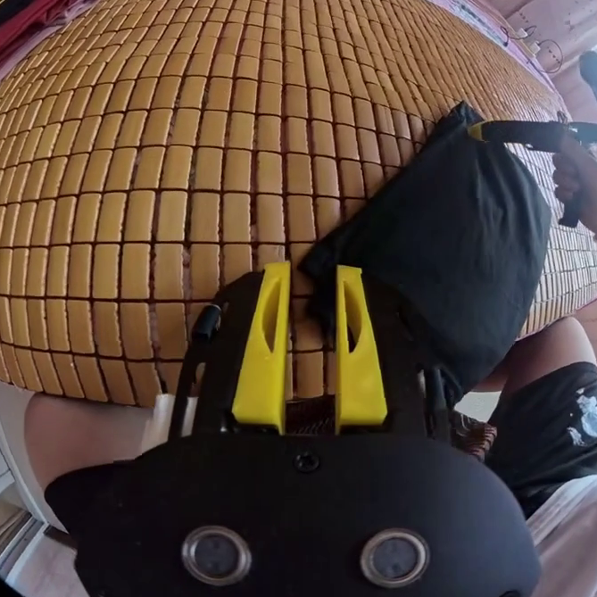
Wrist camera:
depth at the point at (283, 68)	19.1 cm
the point at (126, 232) camera range	15.7 cm
the point at (126, 232) distance from the point at (486, 156)	40.2 cm
the point at (509, 272) depth value	23.7 cm
farther of the point at (407, 194) and the point at (210, 164)	the point at (407, 194)
the point at (486, 156) depth value	23.2 cm
Distance (the point at (509, 272), the point at (283, 68))	35.2 cm
